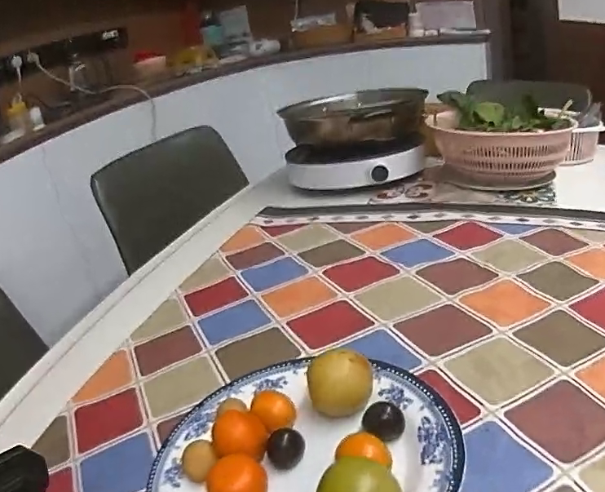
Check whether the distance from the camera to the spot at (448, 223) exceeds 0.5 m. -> Yes
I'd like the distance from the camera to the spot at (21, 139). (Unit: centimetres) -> About 105.8 cm
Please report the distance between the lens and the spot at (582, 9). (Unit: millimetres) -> About 1854 mm
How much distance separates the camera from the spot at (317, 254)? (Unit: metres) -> About 0.639 m
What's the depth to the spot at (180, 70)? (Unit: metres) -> About 1.865 m
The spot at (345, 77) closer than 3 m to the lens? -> Yes
